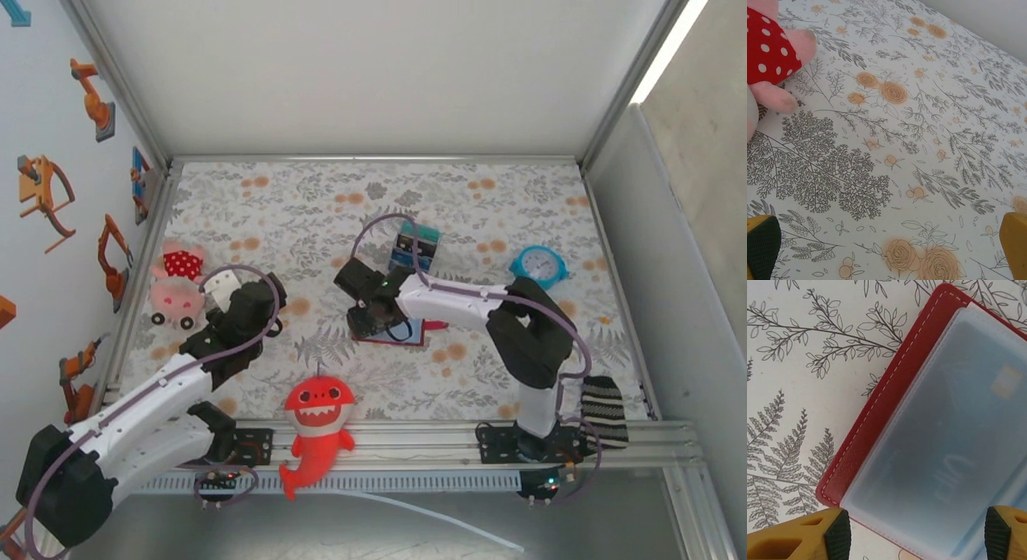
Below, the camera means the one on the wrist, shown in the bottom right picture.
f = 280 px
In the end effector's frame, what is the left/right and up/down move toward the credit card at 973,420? About 2.2 centimetres to the right and 2.3 centimetres up.
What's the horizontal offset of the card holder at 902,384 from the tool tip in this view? 0.6 centimetres to the left, roughly.
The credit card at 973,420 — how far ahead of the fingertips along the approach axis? Roughly 3.0 centimetres ahead of the tips.
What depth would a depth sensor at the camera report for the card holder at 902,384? About 11.3 centimetres from the camera.
